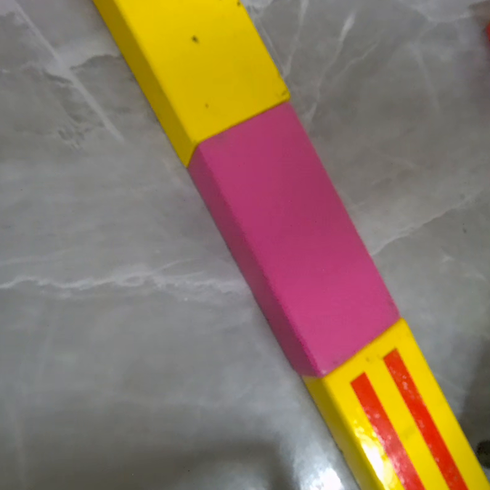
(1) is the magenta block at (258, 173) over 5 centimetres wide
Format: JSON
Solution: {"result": false}
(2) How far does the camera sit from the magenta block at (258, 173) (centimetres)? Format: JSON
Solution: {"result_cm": 10.2}
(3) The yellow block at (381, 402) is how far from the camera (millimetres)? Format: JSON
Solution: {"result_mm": 104}
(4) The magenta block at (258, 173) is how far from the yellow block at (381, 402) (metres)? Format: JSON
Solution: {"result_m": 0.062}
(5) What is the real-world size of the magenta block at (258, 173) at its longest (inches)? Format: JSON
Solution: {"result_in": 2.4}
